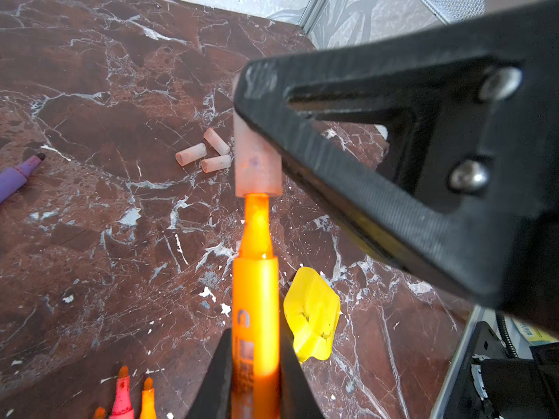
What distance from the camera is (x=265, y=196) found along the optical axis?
7.5 cm

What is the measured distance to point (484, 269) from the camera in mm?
56

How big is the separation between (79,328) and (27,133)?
7.04 inches

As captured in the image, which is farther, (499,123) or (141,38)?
(141,38)

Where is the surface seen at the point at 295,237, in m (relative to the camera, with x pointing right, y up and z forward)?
(0.019, -0.034, 0.311)

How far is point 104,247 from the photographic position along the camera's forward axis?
193mm

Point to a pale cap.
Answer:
(256,163)

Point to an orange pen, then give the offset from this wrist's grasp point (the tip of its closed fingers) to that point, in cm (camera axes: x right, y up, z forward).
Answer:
[254, 290], offset (0.3, 2.9, -2.8)

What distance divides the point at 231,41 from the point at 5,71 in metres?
0.342

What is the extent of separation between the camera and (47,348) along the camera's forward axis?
0.150 m

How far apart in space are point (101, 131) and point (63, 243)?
0.396 ft

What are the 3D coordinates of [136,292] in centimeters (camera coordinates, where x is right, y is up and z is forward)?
(-12.4, -6.7, 19.2)

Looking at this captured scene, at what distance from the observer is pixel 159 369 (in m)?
0.178

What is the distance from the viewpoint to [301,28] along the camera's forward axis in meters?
0.638

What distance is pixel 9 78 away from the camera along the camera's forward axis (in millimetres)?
211

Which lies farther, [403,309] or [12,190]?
[403,309]

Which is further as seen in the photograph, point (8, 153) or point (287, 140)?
point (8, 153)

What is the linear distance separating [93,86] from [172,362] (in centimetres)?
29.2

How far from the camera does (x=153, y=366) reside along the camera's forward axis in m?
0.177
